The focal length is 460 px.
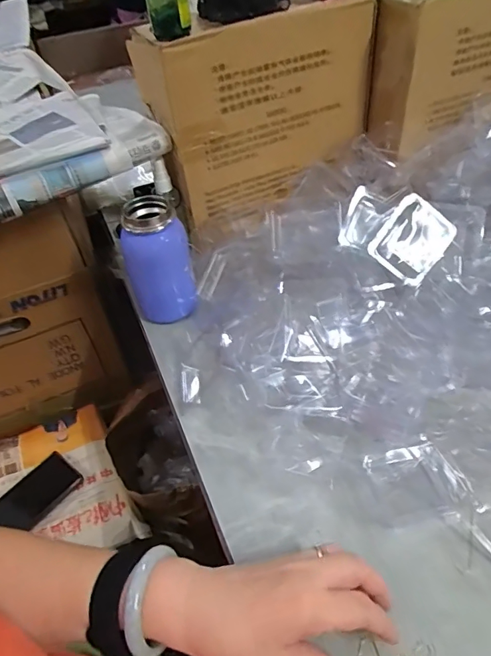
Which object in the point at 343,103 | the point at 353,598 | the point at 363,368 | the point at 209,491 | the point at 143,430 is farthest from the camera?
the point at 143,430

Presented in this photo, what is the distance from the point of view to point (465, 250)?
548 mm

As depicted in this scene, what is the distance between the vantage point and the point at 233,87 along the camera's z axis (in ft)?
1.792

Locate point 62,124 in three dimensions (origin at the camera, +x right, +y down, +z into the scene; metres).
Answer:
(-0.237, -0.262, 0.586)

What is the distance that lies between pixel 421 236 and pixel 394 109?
19.1cm

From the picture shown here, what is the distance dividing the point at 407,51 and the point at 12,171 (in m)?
0.485

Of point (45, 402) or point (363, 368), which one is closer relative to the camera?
point (363, 368)

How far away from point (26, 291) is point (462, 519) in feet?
2.014

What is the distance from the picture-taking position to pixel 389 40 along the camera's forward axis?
0.591 metres

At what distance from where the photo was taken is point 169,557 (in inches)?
12.89

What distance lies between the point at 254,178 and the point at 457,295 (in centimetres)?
31.2

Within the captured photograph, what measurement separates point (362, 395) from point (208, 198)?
341 millimetres

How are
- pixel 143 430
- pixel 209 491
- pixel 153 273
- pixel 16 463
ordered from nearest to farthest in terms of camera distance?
pixel 209 491 < pixel 153 273 < pixel 16 463 < pixel 143 430

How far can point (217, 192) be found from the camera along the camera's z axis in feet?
2.059

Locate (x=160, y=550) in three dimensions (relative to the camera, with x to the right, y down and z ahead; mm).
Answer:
(-61, 160, 328)

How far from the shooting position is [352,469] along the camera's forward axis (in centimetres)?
41.4

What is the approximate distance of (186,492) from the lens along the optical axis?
2.363ft

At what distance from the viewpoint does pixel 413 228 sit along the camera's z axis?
21.27 inches

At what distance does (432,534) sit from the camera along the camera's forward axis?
1.226ft

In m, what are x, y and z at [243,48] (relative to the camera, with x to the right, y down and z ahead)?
(-0.003, -0.320, 0.521)

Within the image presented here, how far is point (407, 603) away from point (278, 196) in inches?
20.72

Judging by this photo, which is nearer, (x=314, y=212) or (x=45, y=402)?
(x=314, y=212)
